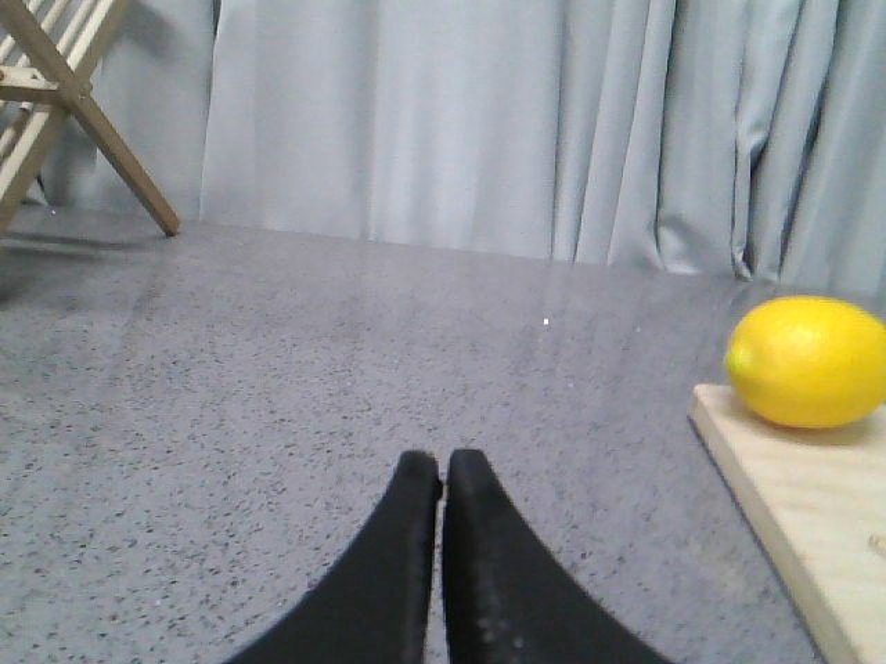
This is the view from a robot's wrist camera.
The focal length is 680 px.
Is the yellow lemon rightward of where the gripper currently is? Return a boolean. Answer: true
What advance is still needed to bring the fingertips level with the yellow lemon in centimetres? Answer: 19.1
